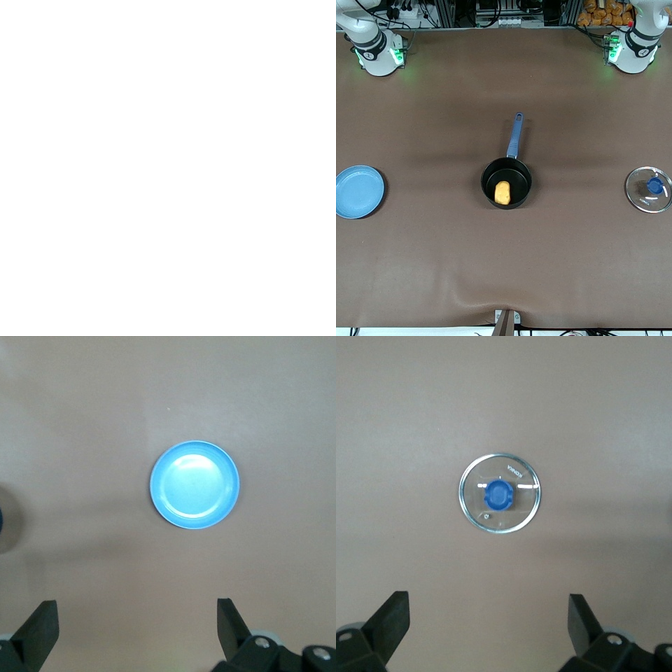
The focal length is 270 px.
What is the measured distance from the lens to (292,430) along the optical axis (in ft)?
2.01

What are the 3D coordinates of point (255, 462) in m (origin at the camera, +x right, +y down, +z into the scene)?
(0.198, -0.094, 0.621)

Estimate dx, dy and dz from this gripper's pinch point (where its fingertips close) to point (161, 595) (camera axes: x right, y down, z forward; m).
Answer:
(0.003, 0.163, 0.498)

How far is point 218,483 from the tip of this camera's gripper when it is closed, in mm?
485

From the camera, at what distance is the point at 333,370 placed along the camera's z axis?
0.60 m

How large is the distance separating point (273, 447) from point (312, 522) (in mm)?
201

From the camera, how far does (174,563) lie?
651mm

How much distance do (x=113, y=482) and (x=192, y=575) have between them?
0.29 metres

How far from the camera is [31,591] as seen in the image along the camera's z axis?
65.1cm

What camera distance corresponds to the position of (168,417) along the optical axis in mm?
601

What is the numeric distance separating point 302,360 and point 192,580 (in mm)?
548

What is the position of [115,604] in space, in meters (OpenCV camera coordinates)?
(-0.131, 0.250, 0.662)

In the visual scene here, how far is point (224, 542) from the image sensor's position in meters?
0.65

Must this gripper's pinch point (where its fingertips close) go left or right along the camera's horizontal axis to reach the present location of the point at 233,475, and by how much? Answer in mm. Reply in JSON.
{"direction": "right", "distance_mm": 162}

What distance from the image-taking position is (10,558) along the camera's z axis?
25.12 inches

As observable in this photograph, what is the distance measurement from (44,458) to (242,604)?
0.59 meters

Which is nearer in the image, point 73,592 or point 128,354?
point 128,354

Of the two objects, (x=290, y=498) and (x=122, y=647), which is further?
(x=122, y=647)

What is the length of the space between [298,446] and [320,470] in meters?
0.08

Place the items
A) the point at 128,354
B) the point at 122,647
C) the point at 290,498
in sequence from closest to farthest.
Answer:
the point at 128,354
the point at 290,498
the point at 122,647

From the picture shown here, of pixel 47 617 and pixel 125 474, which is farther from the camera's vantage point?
pixel 125 474

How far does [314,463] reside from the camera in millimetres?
625

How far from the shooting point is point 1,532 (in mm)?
628

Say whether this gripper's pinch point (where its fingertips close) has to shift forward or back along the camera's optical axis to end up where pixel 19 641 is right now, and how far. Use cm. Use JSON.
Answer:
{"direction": "back", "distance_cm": 5.3}

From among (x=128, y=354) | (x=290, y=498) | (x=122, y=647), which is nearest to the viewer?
(x=128, y=354)

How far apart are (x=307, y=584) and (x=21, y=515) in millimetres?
706

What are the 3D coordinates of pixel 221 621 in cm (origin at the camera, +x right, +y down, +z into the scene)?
(2.8, 6.2, 14.2)
